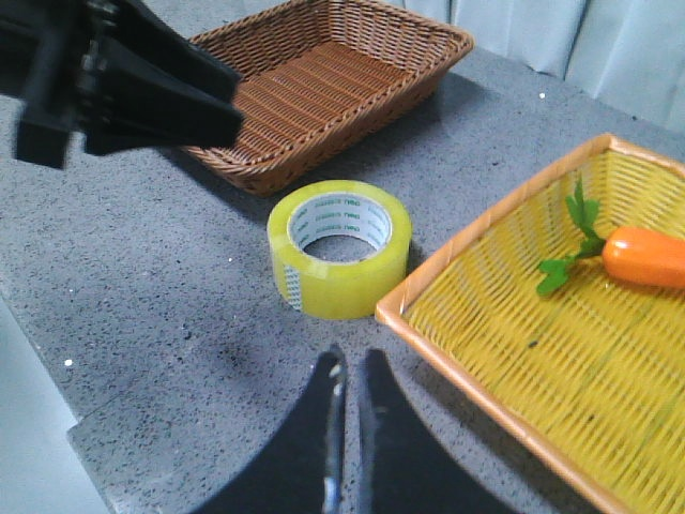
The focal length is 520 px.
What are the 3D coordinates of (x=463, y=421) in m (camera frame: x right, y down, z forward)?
(0.076, 0.114, 0.341)

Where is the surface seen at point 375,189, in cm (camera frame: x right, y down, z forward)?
(2.4, -4.7, 43.6)

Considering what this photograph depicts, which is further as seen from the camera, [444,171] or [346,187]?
[444,171]

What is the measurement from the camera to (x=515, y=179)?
518 millimetres

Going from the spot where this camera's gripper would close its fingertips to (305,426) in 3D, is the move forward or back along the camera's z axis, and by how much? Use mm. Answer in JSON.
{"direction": "back", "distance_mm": 35}

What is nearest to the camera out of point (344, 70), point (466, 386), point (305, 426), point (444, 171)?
point (305, 426)

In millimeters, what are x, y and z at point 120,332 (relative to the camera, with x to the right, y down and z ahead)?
(-169, 65, 394)

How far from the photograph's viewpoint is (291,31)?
0.660m

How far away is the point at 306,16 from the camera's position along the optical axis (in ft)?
2.197

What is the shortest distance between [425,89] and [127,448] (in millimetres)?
446

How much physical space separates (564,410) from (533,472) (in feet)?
0.150

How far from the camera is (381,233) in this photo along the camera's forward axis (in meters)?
0.433

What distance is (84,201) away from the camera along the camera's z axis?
49.9 cm

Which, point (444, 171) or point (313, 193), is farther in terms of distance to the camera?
point (444, 171)

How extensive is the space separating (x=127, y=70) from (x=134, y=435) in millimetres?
228

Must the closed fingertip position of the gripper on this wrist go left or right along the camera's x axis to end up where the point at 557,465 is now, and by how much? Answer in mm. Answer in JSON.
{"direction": "right", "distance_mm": 99}

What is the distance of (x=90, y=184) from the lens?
517 millimetres

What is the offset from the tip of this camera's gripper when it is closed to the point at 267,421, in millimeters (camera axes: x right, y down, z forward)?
(-53, 83, 226)

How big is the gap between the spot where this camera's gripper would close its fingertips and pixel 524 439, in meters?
0.180

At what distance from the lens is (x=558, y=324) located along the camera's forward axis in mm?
384

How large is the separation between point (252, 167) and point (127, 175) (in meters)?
0.174

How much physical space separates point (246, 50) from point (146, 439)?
0.456m

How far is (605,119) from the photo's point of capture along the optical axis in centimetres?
59.0

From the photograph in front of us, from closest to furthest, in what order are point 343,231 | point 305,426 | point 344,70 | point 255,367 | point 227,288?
point 305,426
point 255,367
point 227,288
point 343,231
point 344,70

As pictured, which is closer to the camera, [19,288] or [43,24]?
[43,24]

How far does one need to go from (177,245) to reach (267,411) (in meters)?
0.182

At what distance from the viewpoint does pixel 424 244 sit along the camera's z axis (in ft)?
1.496
